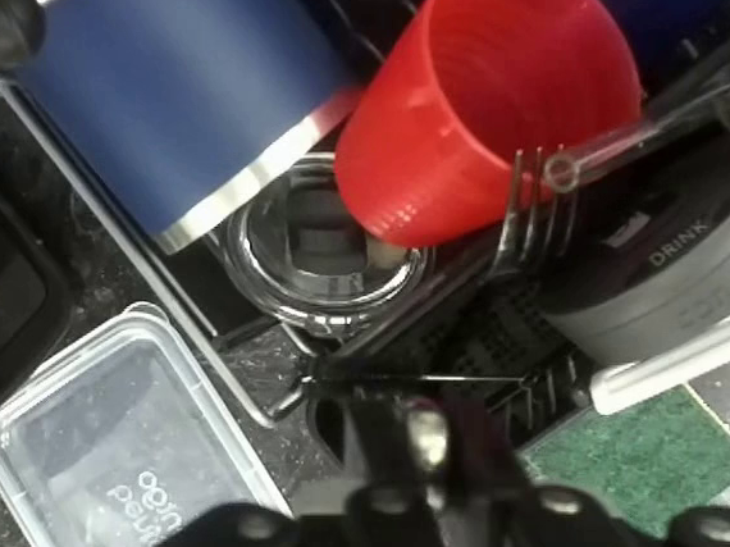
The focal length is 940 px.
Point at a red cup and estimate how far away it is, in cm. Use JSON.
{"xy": [506, 76], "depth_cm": 33.7}
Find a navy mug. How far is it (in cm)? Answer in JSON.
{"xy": [192, 86], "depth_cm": 30.0}
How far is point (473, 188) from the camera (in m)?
0.290
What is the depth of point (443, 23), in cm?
31.4
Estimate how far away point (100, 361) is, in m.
0.559
